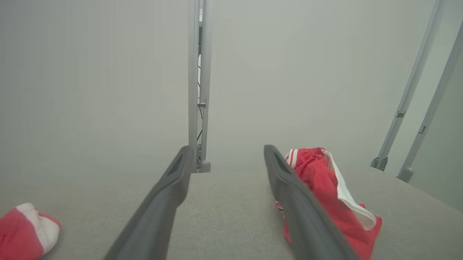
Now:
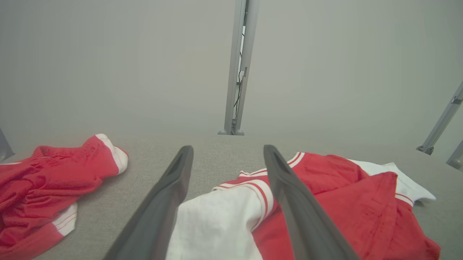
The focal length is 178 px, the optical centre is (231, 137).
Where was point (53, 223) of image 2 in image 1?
out of view
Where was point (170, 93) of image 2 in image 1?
[125, 128]
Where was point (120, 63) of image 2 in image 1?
[66, 100]
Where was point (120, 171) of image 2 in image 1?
[46, 250]
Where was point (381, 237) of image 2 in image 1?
out of view
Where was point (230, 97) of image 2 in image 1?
[192, 127]
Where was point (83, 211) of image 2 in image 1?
out of view
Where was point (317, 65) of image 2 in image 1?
[274, 92]
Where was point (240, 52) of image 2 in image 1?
[198, 83]
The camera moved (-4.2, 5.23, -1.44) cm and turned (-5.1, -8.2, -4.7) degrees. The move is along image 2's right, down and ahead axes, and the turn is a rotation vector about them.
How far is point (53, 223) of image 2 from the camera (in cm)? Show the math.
Match in image 1: out of view, so can't triangulate
Depth ≈ 18.1 cm
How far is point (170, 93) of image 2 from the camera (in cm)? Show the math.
Match in image 1: (125, 128)
Lens distortion: small
Corrected for the turn = (125, 128) rotated by (5.1, 8.2, 4.7) degrees = (158, 106)
Parallax in y = 106 − 93 = 13 px
Pixels from centre = 106 − 137 = -31 px
Depth = (focal length × move down − pixels from centre × move ahead) ÷ parallax = (178 × 5.23 − (-31) × (-1.44)) ÷ 13 = (930.94 − 44.64) ÷ 13 = 886.3 ÷ 13 = 68.2 cm
